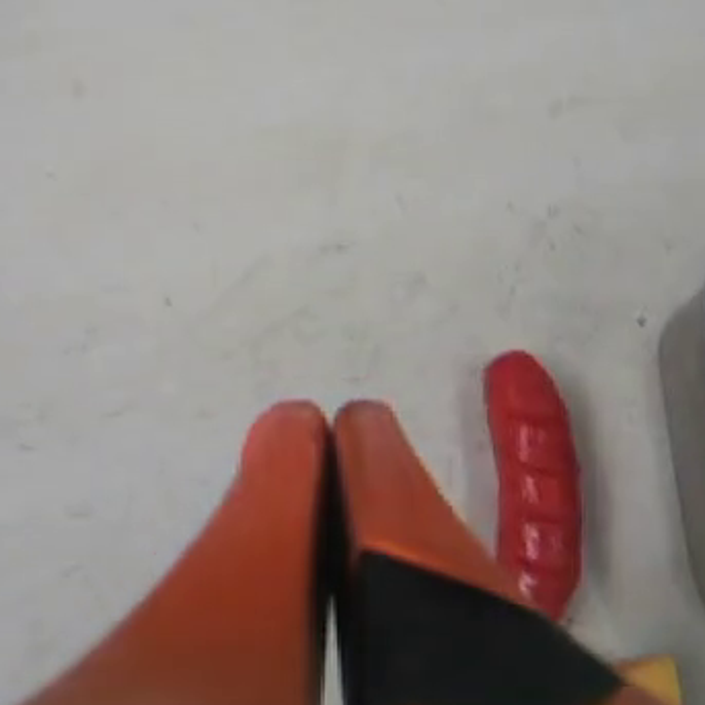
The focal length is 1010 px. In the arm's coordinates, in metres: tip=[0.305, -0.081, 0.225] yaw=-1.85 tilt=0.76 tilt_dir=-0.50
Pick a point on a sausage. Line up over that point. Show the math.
Sausage: at (537, 547)
Where the gripper would land: (177, 571)
Gap right in the image ≈ 0.110 m
Gap up in the image ≈ 0.007 m
Image right, in the arm's axes = (cos(yaw), sin(yaw)) = (cos(-1.85), sin(-1.85)) = (-0.276, -0.961)
Image up, in the arm's axes = (-sin(yaw), cos(yaw)) = (0.961, -0.276)
Move = gap right · image right + gap up · image up = 0.110 · (-0.276, -0.961) + 0.007 · (0.961, -0.276) = (-0.024, -0.108) m
Goal = tip + move = (0.305, -0.081) + (-0.024, -0.108) = (0.281, -0.189) m
Length of the move = √((-0.024)² + (-0.108)²) = 0.111 m
Lined up before the move (within 0.02 m)? 0.111 ≥ 0.02, so no
